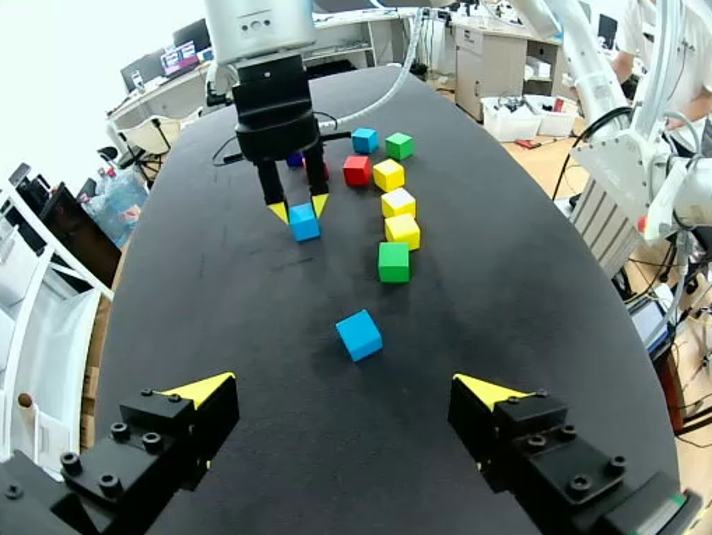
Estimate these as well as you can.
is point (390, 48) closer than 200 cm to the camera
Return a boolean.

false

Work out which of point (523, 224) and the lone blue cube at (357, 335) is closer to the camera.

the lone blue cube at (357, 335)

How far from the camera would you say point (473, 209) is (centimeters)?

35.7 cm

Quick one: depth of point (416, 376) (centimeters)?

24.8 cm

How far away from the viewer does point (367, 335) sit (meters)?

0.247 m

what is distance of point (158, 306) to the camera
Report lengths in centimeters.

33.0 cm

